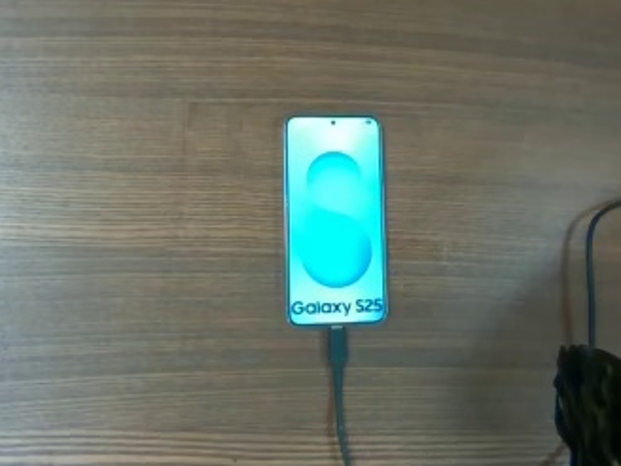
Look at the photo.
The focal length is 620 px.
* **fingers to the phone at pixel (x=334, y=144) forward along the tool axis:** 326mm
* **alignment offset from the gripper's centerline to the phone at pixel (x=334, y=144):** right by 36mm / down by 111mm
